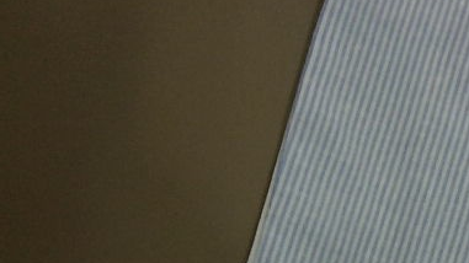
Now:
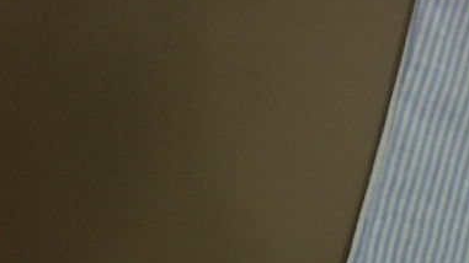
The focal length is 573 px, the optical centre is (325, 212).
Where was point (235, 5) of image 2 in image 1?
[127, 133]
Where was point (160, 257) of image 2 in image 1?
out of view
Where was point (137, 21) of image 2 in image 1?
[38, 144]
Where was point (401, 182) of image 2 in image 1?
out of view
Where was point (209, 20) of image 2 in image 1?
[104, 145]
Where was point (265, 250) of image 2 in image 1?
out of view
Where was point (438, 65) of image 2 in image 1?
[303, 192]
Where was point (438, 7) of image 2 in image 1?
[305, 143]
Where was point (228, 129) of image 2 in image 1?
[116, 242]
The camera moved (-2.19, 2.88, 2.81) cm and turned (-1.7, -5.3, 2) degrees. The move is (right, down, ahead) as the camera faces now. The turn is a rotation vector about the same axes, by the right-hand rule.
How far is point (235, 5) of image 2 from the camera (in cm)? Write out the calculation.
Match in image 1: (127, 133)
Lens distortion: small
With the camera's turn undone = (127, 133) rotated by (1.7, 5.3, -2) degrees = (181, 124)
Disparity in y = 124 − 5 = 119 px
Pixels from centre = 124 − 212 = -88 px
Depth = (focal length × move down − pixels from centre × move ahead) / disparity = (573 × 2.88 − (-88) × 2.81) / 119 = (1650.24 − (-247.28)) / 119 = 1897.52 / 119 = 15.9 cm
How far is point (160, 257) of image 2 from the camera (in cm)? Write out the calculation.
Match in image 1: out of view, so can't triangulate
Depth ≈ 15.6 cm
